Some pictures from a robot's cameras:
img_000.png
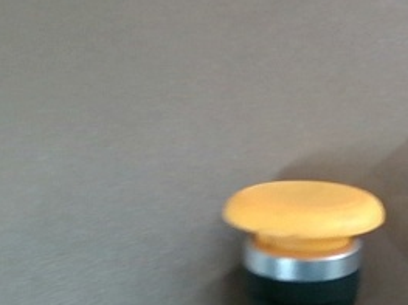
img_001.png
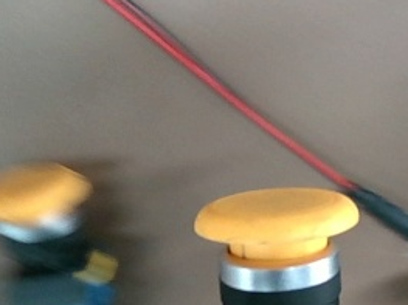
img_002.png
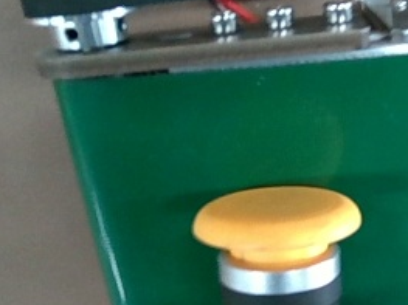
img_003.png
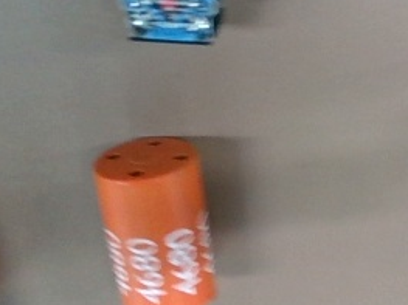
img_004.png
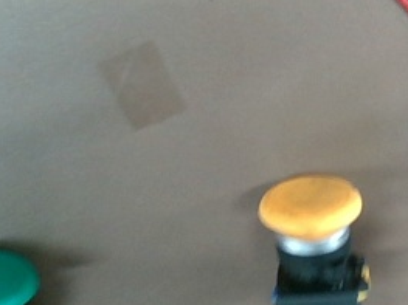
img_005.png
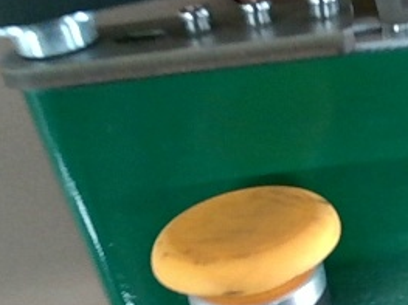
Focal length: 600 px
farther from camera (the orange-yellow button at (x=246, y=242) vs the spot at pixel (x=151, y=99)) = spot at pixel (x=151, y=99)
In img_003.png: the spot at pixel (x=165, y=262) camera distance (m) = 0.28
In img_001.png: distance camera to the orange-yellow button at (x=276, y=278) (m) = 0.13
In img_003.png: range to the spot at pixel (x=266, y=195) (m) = 0.30
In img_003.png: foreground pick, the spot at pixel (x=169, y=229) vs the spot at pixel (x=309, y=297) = spot at pixel (x=169, y=229)
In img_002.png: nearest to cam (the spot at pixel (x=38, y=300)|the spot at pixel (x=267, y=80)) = spot at pixel (x=267, y=80)
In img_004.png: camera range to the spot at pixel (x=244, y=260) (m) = 0.26
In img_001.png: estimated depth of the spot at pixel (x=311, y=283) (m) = 0.13
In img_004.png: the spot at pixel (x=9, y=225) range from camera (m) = 0.27
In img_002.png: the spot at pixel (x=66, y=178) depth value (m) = 0.24
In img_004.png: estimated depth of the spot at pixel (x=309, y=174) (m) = 0.24
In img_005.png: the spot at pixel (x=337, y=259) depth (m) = 0.15
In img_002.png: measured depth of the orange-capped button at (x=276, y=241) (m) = 0.13
